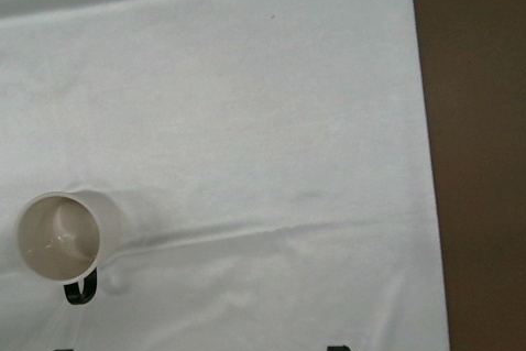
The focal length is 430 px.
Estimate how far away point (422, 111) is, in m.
0.49
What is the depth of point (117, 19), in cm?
49.4
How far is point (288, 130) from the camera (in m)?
0.50
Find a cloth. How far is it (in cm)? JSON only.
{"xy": [232, 91], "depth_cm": 49.7}
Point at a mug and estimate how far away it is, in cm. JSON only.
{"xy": [68, 232], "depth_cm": 50.7}
